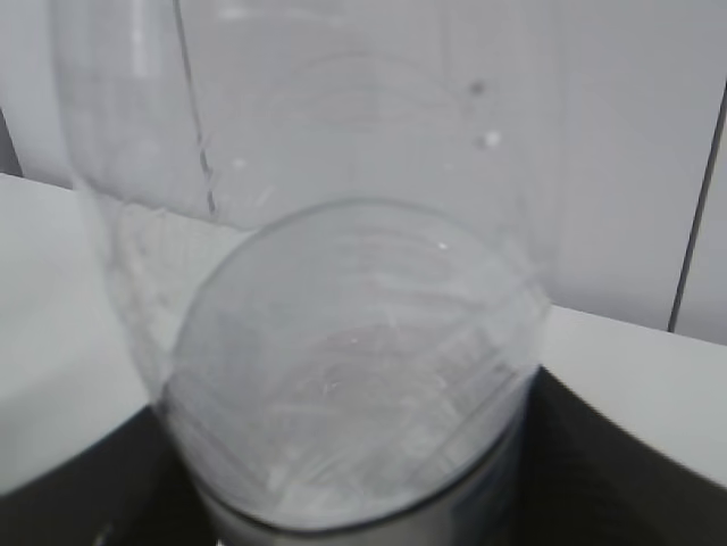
Estimate the distance between the camera and point column 682, row 52. 309 millimetres
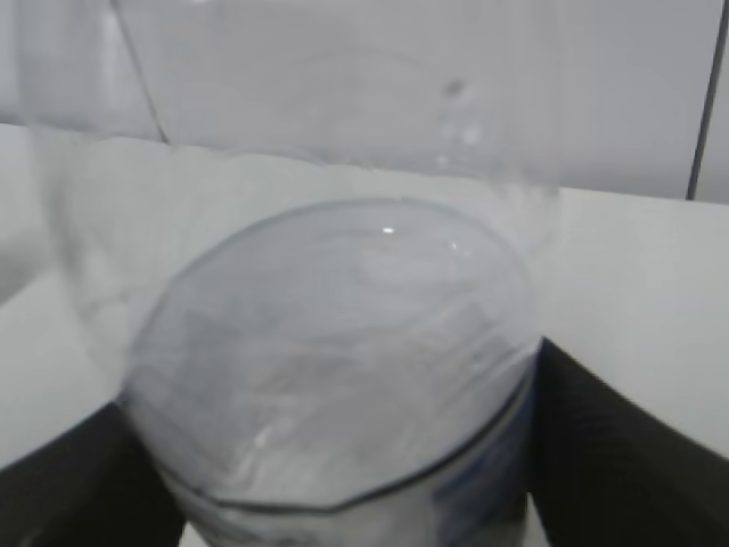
Estimate the distance between the camera and point column 22, row 373. 274 millimetres
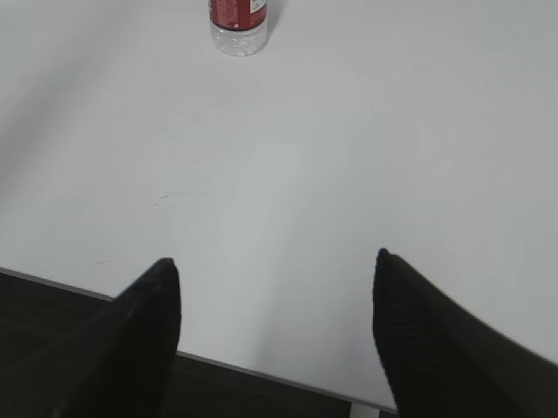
Estimate the distance between the camera and point column 181, row 284. 324 millimetres
